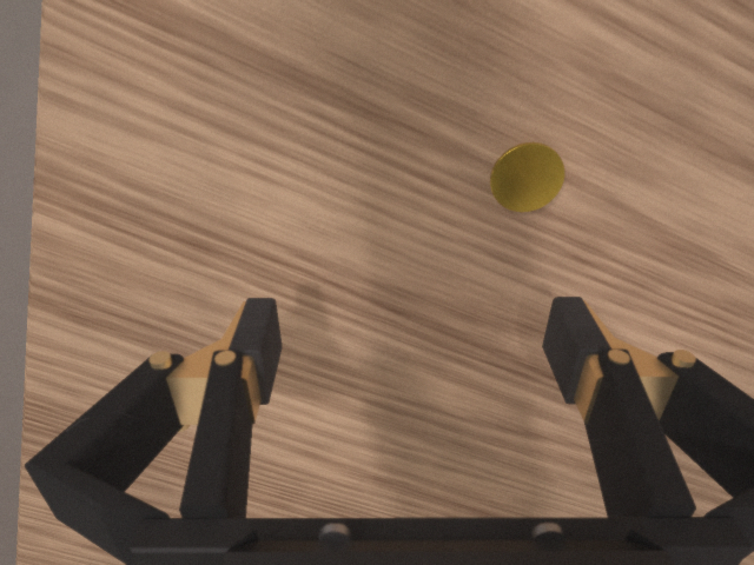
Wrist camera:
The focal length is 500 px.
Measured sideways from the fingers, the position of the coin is 3.9 cm to the right.
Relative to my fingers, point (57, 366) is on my left.
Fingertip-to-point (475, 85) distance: 7.4 cm.
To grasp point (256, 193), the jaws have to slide left.
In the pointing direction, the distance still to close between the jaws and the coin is 4.3 cm.
